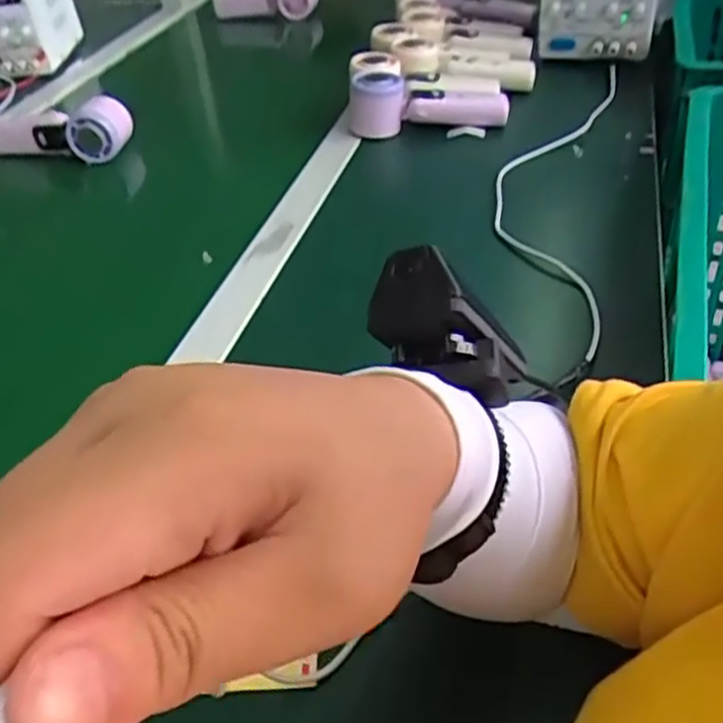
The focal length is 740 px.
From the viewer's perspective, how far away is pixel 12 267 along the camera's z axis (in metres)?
0.933

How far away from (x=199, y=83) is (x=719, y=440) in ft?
4.957

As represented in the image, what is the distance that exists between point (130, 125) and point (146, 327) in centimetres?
26.9

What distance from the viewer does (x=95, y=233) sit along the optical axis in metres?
0.899

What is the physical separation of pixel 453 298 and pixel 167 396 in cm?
11.7

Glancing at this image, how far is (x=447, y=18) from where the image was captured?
3.146 ft

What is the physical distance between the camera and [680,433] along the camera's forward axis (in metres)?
0.261

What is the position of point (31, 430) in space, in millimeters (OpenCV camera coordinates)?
(-473, 98, 1060)

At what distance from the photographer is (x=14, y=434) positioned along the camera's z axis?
105.1cm

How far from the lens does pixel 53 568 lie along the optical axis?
11.2 cm

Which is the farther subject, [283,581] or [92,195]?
[92,195]

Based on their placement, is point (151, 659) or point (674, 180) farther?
point (674, 180)

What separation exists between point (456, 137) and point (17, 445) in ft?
2.442

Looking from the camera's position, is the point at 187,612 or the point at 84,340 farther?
the point at 84,340

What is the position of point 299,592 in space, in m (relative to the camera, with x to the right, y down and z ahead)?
(-0.011, 0.040, 0.127)

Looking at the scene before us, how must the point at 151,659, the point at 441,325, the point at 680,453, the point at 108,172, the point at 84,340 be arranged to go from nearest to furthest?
the point at 151,659 → the point at 441,325 → the point at 680,453 → the point at 108,172 → the point at 84,340

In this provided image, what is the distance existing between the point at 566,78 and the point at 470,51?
0.118m

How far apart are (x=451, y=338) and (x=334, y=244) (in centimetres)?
52.4

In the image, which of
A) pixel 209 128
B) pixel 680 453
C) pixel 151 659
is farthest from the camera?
pixel 209 128

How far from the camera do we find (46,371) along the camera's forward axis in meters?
1.016

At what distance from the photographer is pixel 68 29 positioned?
115.6 centimetres

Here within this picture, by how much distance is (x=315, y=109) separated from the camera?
1072 mm

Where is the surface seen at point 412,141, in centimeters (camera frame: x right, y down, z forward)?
(5.4, -23.4, 78.5)
